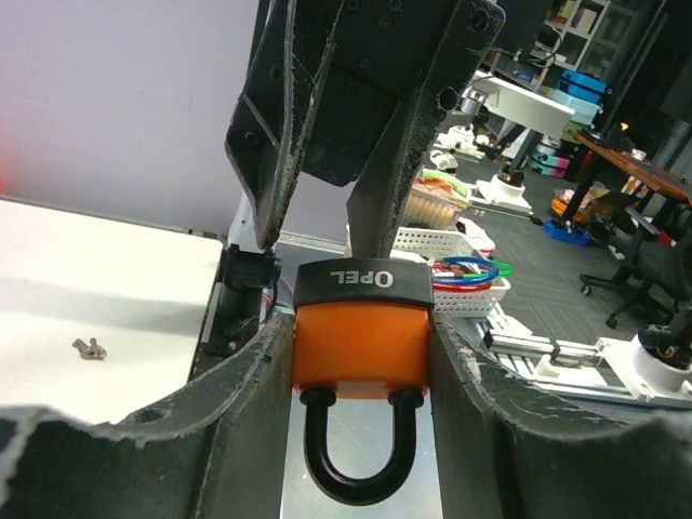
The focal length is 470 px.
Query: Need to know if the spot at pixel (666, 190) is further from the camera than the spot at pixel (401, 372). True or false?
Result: true
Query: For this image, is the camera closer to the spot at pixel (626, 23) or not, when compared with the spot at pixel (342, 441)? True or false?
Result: false
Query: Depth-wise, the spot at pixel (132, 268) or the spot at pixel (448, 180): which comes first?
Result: the spot at pixel (132, 268)
